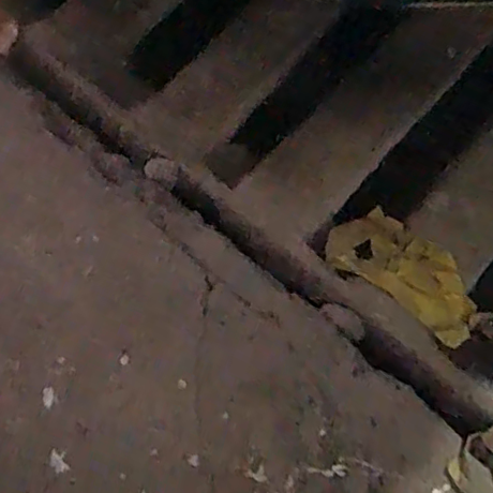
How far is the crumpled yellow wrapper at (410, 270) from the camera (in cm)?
47.7
